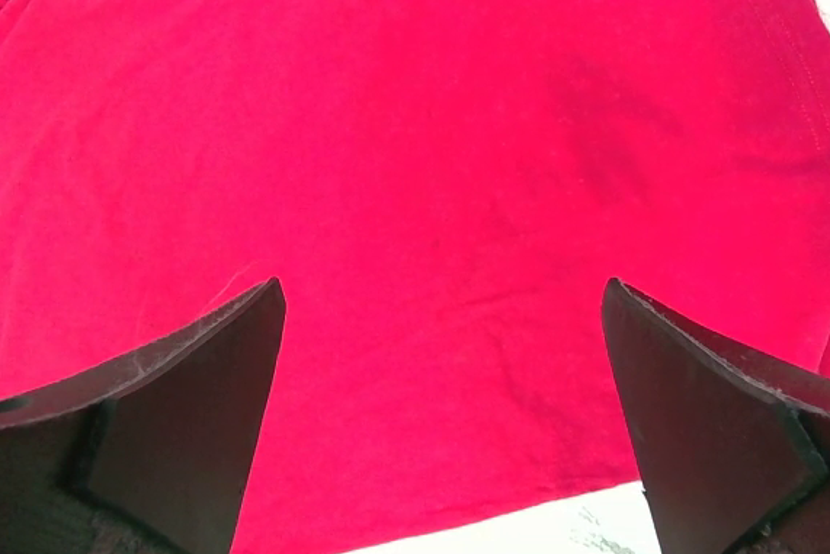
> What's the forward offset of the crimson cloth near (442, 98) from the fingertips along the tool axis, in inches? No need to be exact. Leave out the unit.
7
